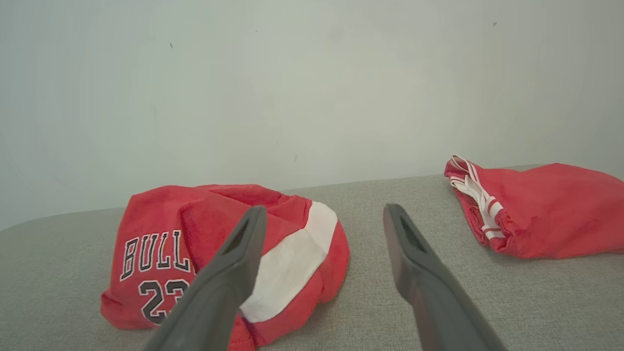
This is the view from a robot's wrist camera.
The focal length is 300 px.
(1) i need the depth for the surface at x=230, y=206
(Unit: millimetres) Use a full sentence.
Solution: In camera coordinates, the surface at x=230, y=206 has a depth of 230 mm.
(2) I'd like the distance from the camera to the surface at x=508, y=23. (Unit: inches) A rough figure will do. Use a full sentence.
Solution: The surface at x=508, y=23 appears at a camera distance of 19 in.
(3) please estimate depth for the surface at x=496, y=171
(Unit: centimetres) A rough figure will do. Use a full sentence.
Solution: In camera coordinates, the surface at x=496, y=171 has a depth of 36 cm.
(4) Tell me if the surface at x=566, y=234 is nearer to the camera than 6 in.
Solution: Nope.
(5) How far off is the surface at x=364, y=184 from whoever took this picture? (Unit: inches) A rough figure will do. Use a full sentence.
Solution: The surface at x=364, y=184 is at a depth of 17 in.
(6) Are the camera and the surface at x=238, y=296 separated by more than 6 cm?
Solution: Yep.
